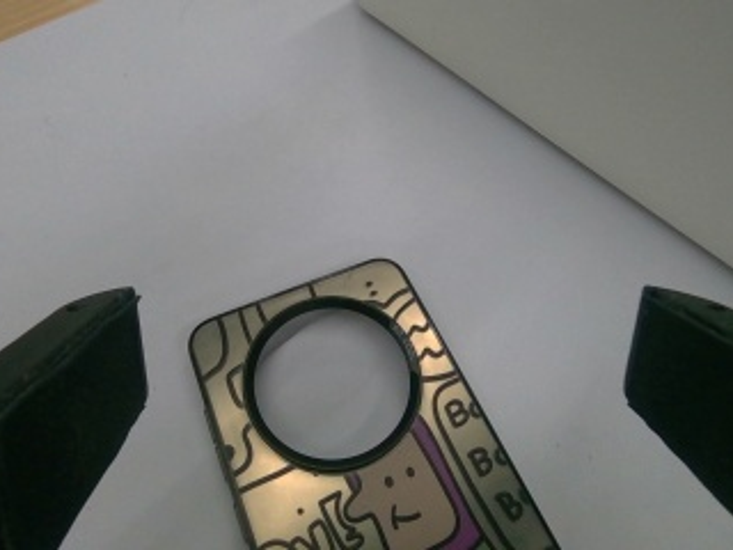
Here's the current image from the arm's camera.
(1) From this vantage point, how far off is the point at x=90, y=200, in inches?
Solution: 7.6 in.
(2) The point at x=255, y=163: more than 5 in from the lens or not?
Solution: Yes.
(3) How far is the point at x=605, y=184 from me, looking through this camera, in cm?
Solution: 21.4 cm.
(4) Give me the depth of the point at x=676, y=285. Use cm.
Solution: 19.4 cm.
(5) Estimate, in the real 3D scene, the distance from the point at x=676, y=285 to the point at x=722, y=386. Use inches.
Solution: 5.7 in.
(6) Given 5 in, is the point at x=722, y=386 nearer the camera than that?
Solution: Yes.
